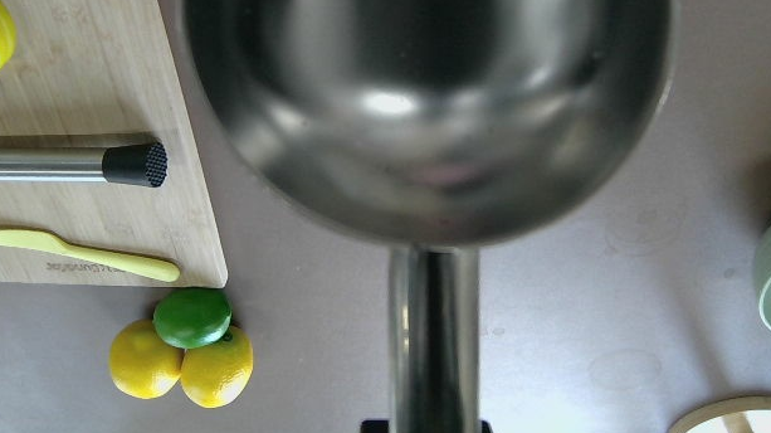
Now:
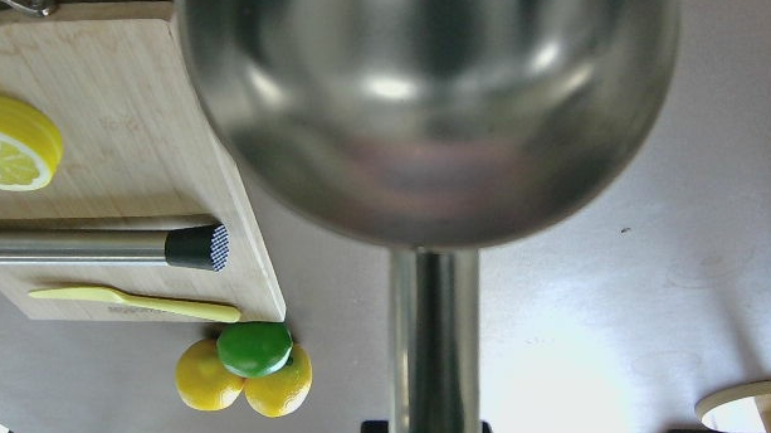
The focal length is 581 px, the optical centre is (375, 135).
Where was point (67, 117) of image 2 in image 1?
[22, 6]
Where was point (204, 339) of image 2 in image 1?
[144, 318]
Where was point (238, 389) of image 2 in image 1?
[174, 375]
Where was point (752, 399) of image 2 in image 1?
[722, 422]
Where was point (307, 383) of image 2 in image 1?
[247, 367]
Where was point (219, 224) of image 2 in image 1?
[158, 143]
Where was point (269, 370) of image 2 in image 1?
[206, 340]
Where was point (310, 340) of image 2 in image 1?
[252, 323]
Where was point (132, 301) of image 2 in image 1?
[72, 251]
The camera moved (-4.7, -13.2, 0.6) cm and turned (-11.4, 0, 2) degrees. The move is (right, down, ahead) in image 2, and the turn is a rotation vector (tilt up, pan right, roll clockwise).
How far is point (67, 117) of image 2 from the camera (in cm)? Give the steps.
In image 1: (22, 6)
Lens distortion: small
Corrected for the turn = (22, 6) rotated by (11.4, 0, -2) degrees = (-8, -109)
Disparity in y = -109 - 117 = -226 px
Pixels from centre = -109 - 135 = -244 px
Depth = (focal length * move down - pixels from centre * move ahead) / disparity = (581 * (-13.2) - (-244) * 0.6) / (-226) = (-7669.2 - (-146.4)) / (-226) = -7522.8 / (-226) = 33.3 cm
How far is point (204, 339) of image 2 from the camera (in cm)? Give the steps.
In image 1: (144, 318)
Lens distortion: small
Corrected for the turn = (144, 318) rotated by (11.4, 0, -2) degrees = (158, 204)
Disparity in y = 204 - 339 = -135 px
Pixels from centre = 204 - 135 = 69 px
Depth = (focal length * move down - pixels from centre * move ahead) / disparity = (581 * (-13.2) - 69 * 0.6) / (-135) = (-7669.2 - 41.4) / (-135) = -7710.6 / (-135) = 57.1 cm
